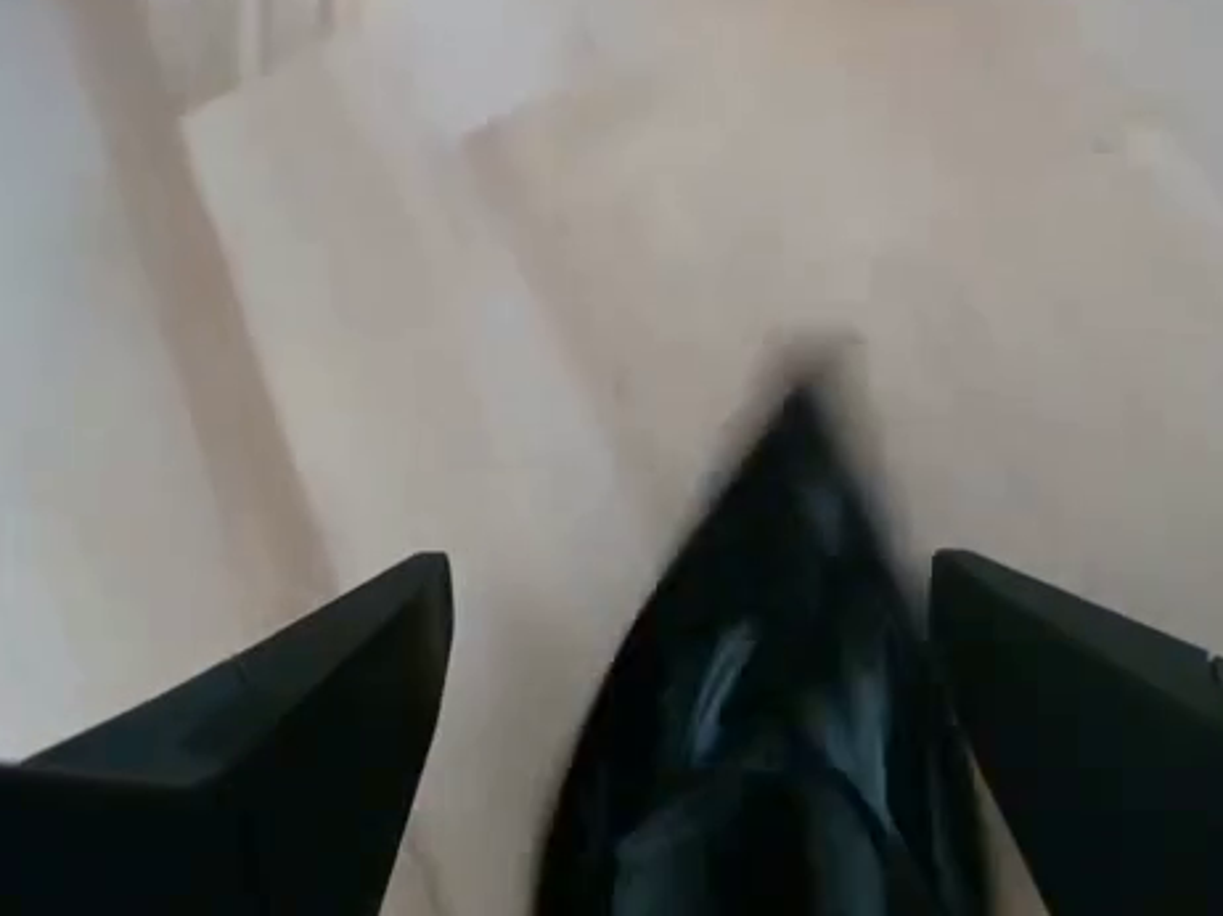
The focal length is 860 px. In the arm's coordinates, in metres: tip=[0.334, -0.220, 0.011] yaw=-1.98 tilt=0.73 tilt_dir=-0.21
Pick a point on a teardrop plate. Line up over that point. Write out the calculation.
Teardrop plate: pixel (761, 679)
Where the gripper would land: (708, 615)
Offset right in the image: about 0.007 m
Offset up in the image: about -0.009 m
Image right, in the arm's axes = (cos(yaw), sin(yaw)) = (cos(-1.98), sin(-1.98)) = (-0.398, -0.917)
Image up, in the arm's axes = (-sin(yaw), cos(yaw)) = (0.917, -0.398)
Move = offset right * image right + offset up * image up = 0.007 * (-0.398, -0.917) + (-0.009) * (0.917, -0.398) = (-0.011, -0.003) m
Goal = tip + move = (0.334, -0.220) + (-0.011, -0.003) = (0.323, -0.223) m
Length of the move = sqrt((-0.011)^2 + (-0.003)^2) = 0.011 m
Lined up already (within 0.02 m)? 0.011 < 0.02, so yes
